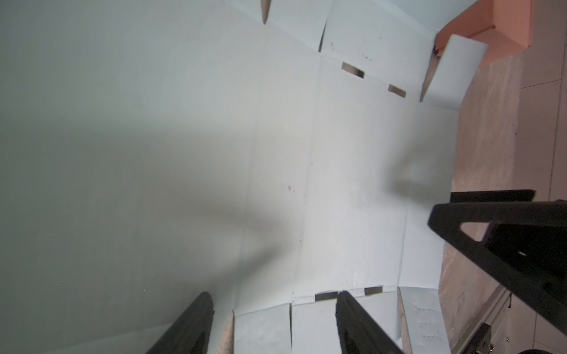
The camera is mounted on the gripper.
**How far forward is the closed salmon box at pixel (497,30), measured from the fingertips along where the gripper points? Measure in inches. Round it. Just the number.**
6

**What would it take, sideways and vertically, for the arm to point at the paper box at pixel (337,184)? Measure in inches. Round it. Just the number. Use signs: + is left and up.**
-2, +1

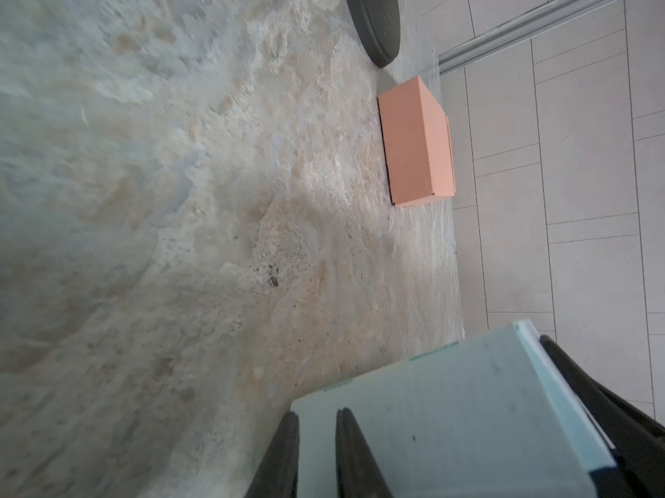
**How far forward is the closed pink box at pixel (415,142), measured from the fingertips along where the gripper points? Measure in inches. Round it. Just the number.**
9

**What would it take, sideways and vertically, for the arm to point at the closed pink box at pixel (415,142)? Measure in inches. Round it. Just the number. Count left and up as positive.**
-4, +3

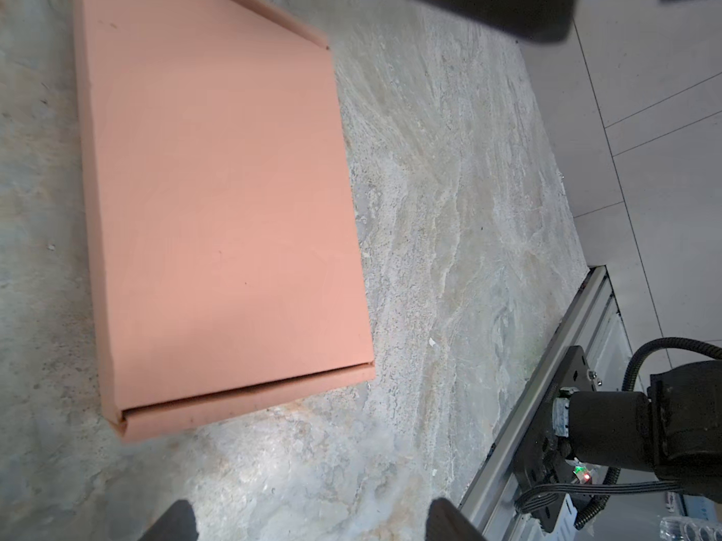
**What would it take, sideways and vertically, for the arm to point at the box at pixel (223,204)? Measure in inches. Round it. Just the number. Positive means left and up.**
+1, +3

